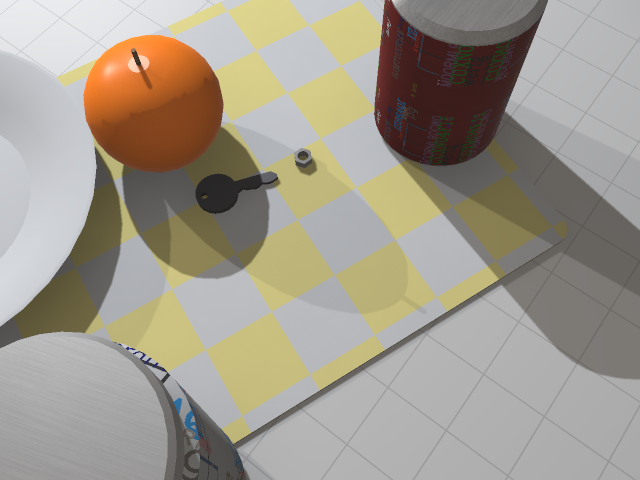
Query: How far away does pixel (579,434) sit from the point where this was shot?
Result: Approximately 324 millimetres.
Query: Which is at a greater distance from the camera, the key seen at (227,190) or pixel (211,443)?
Result: The key seen at (227,190).
Query: Where along the depth axis is pixel (105,108), counting from the camera?
Result: Approximately 335 millimetres.
Query: Next: pixel (310,339) or pixel (257,98), which is closer to the camera?
Result: Pixel (310,339).
